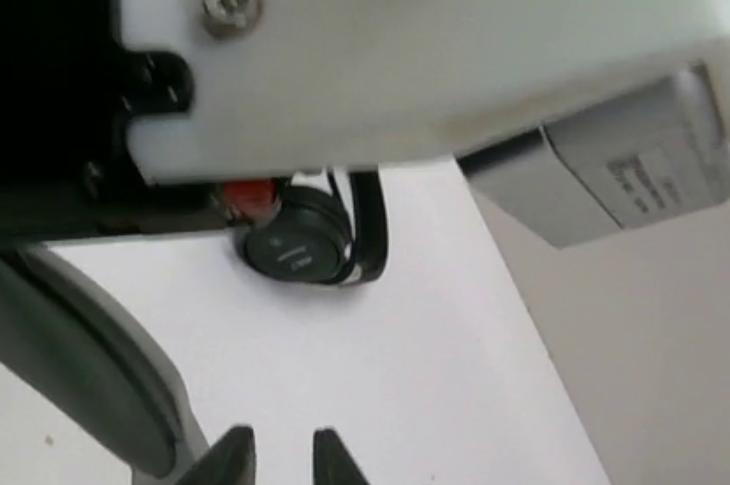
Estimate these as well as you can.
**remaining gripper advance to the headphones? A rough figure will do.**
24 centimeters more.

